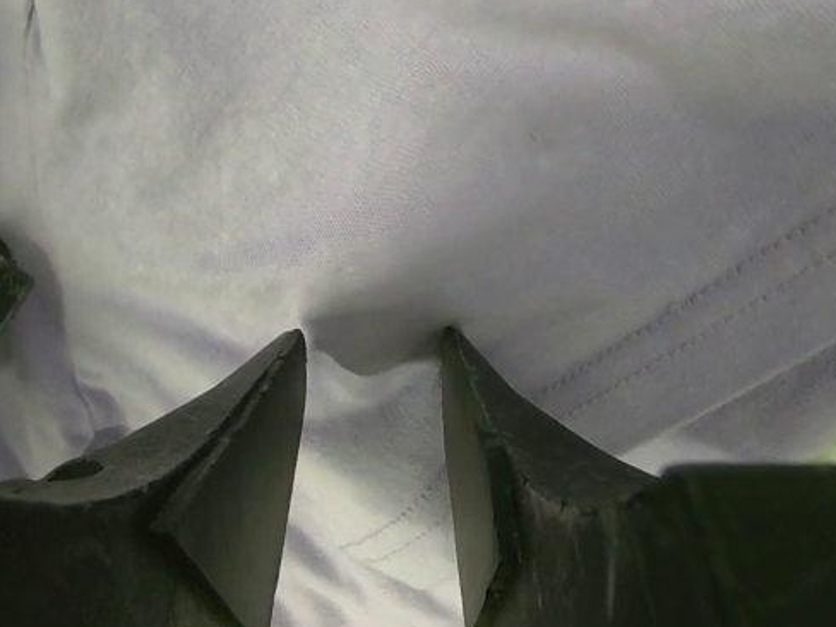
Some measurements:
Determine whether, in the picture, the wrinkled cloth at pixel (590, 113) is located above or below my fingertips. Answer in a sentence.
In the picture, the wrinkled cloth at pixel (590, 113) is above the fingertips.
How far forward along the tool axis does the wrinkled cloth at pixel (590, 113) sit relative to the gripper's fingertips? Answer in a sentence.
For the fingertips to be even with the wrinkled cloth at pixel (590, 113), the arm must advance 1.4 centimeters.
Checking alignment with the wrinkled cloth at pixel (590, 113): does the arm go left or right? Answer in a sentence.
In this image, the wrinkled cloth at pixel (590, 113) sits on the gripper's right.
